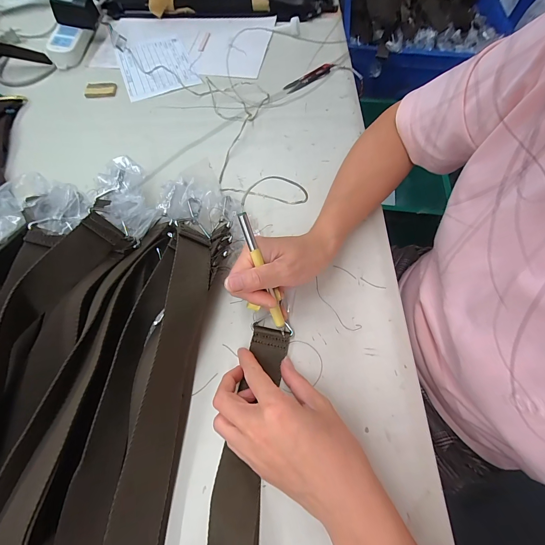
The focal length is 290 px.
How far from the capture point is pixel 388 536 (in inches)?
7.43

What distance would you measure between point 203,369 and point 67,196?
9.97 inches

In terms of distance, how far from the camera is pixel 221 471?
24.9 centimetres

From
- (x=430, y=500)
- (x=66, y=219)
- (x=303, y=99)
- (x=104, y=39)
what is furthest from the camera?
(x=104, y=39)

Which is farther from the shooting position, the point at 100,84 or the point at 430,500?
the point at 100,84

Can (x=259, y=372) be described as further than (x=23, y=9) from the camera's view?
No

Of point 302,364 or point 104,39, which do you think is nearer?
point 302,364

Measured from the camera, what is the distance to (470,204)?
29.0 cm

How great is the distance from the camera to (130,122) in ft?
1.668

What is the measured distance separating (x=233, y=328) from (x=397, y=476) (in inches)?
8.15

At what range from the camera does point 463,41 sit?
109.3cm

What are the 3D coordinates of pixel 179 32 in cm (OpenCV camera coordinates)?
(-21.7, -56.1, 67.2)

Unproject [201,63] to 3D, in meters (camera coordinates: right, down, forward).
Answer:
(-0.150, -0.444, 0.609)

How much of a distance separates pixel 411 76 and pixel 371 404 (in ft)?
4.313

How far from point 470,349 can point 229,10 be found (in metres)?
0.893

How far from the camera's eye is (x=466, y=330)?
11.40 inches

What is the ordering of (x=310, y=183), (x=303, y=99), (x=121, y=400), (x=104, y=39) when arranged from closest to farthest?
(x=121, y=400)
(x=310, y=183)
(x=303, y=99)
(x=104, y=39)

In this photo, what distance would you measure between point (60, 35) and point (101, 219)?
579 mm

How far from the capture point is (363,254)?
362 mm

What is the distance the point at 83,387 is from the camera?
0.256 m

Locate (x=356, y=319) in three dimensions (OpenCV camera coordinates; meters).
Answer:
(0.095, 0.053, 0.325)

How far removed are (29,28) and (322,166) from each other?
77.3 cm

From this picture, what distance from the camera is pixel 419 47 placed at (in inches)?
42.91
